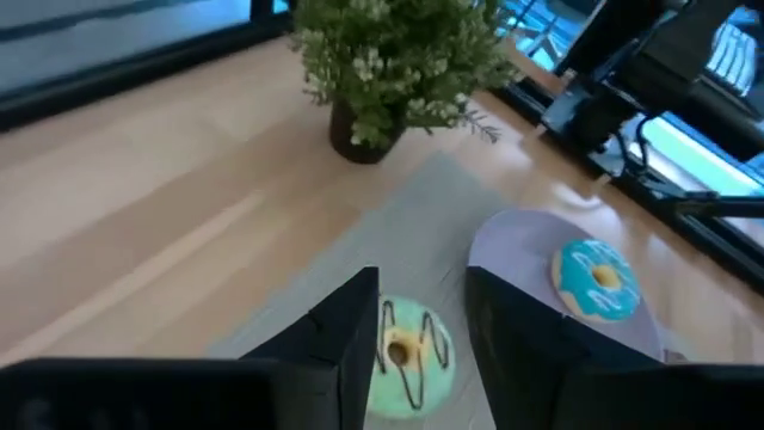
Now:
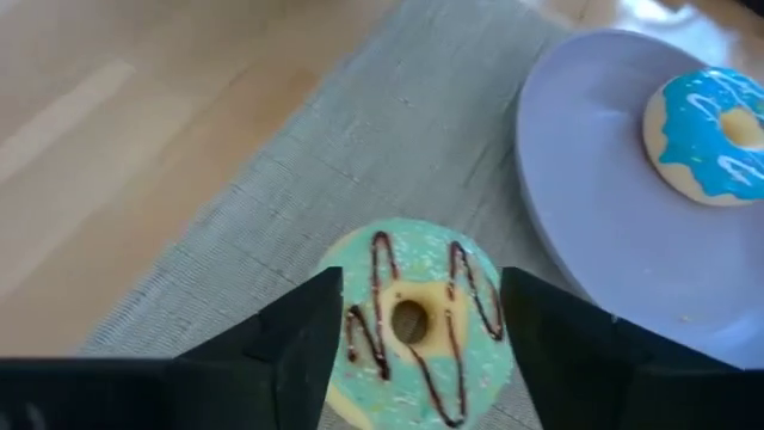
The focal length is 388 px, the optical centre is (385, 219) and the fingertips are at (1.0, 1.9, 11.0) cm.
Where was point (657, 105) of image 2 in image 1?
[558, 256]
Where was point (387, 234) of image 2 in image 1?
[391, 302]
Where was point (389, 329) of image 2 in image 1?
[387, 355]
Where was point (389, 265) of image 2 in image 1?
[391, 318]
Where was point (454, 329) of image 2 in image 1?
[421, 358]
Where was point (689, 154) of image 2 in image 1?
[573, 287]
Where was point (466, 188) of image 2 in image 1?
[438, 287]
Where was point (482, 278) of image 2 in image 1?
[439, 333]
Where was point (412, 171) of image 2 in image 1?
[407, 272]
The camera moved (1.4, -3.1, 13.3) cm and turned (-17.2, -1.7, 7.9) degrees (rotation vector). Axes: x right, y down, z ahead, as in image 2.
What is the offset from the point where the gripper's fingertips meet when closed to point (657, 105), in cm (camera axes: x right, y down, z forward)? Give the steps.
Match in image 1: (558, 256)
Lens distortion: small
With the camera's turn undone = (558, 256) rotated by (17.2, 1.7, -7.9) degrees = (572, 112)
Parallax in x = 572 - 657 = -85 px
Pixels from centre = 572 - 385 = 187 px
Depth = (focal length · move right - pixels from centre · move ahead) / parallax = (388 · 1.4 - 187 · 13.3) / (-85) = (543.2 - 2487.1) / (-85) = -1943.9 / (-85) = 22.9 cm
Right of the camera ≈ 16.3 cm
Down from the camera ≈ -6.8 cm
From the fingertips = (right, down, depth) - fingertips = (16.3, -6.8, 22.9) - (1.0, 1.9, 11.0) = (15.3, -8.7, 11.9) cm
Would closing now pinch that exact spot? no
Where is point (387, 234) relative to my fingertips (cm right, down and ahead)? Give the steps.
Match in image 1: (391, 302)
Lens distortion: small
With the camera's turn undone = (391, 302) rotated by (17.2, 1.7, -7.9) degrees = (406, 182)
Parallax in y = 182 - 234 = -52 px
Pixels from centre = 182 - 219 = -37 px
Depth = (focal length · move down - pixels from centre · move ahead) / parallax = (388 · (-3.1) - (-37) · 13.3) / (-52) = (-1202.8 - (-492.1)) / (-52) = -710.7 / (-52) = 13.7 cm
Right of the camera = (x - centre x) · depth / focal length = (387 - 385) · 13.7 / 388 = 0.1 cm
Down from the camera = (y - centre y) · depth / focal length = (234 - 219) · 13.7 / 388 = 0.5 cm
From the fingertips = (right, down, depth) - fingertips = (0.1, 0.5, 13.7) - (1.0, 1.9, 11.0) = (-0.9, -1.4, 2.7) cm
Would closing now pinch that exact spot? no
